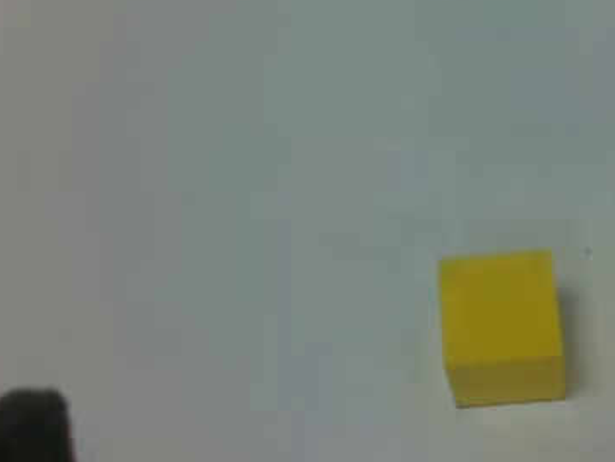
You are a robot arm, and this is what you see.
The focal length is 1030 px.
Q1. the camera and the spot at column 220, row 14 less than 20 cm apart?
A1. no

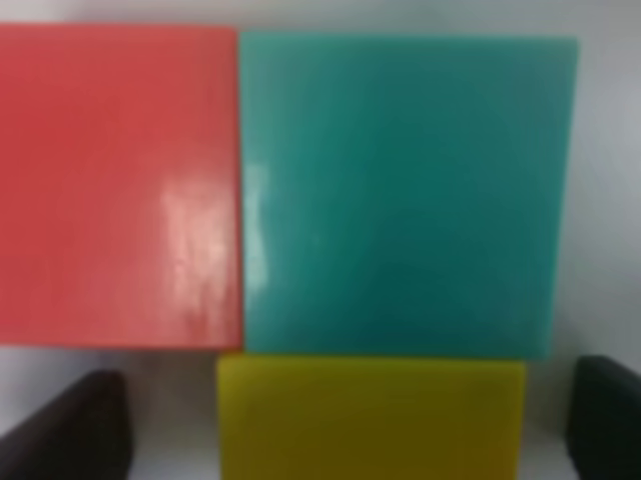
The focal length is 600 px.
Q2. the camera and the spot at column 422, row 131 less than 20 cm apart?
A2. yes

